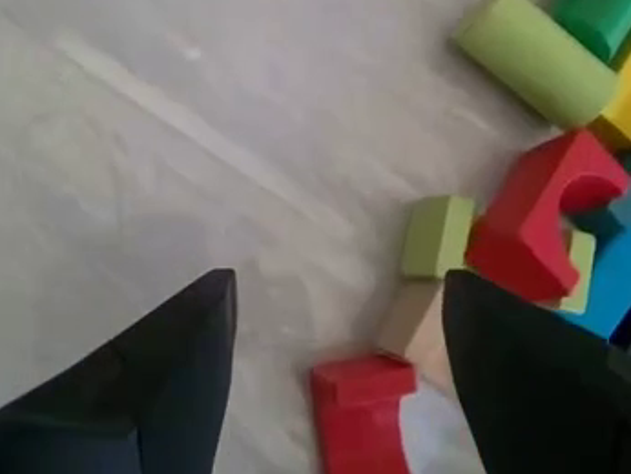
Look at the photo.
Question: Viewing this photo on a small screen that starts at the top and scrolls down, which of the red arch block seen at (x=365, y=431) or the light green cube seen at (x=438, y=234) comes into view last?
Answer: the red arch block

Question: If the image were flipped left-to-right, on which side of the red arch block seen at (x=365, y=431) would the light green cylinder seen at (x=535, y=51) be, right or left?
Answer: left

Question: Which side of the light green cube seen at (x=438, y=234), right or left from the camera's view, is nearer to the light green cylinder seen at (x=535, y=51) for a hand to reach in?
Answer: right

